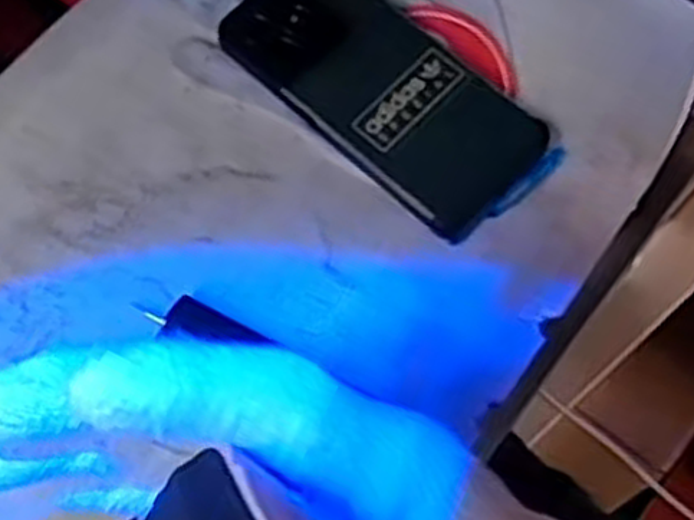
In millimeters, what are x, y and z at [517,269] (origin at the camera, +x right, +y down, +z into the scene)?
(82, 4, 534)

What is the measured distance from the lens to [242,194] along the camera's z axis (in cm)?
53.2

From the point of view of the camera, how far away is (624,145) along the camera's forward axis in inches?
21.42

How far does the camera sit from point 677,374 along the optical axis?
91.0cm

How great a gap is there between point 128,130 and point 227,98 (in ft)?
0.176

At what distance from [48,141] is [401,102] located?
179 mm

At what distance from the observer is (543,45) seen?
550mm

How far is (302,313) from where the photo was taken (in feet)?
1.672

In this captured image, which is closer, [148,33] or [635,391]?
[148,33]

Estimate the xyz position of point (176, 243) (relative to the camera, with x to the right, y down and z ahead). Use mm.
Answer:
(-83, -8, 518)

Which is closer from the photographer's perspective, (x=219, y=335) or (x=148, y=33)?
(x=219, y=335)

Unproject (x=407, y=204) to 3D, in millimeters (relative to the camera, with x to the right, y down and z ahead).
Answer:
(29, -27, 528)

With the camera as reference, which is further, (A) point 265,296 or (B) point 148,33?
(B) point 148,33

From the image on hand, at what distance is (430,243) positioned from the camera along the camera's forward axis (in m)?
0.529

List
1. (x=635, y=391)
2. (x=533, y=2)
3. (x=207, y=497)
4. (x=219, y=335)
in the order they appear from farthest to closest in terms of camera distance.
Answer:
(x=635, y=391)
(x=533, y=2)
(x=219, y=335)
(x=207, y=497)

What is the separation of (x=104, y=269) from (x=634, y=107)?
26.5cm

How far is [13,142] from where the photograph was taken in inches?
20.68

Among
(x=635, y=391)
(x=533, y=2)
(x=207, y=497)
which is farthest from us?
(x=635, y=391)

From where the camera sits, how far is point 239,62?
1.815 feet

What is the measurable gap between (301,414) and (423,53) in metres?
0.341

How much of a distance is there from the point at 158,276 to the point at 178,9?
0.501ft

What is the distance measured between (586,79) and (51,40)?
0.274 meters

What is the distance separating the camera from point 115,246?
1.686 feet
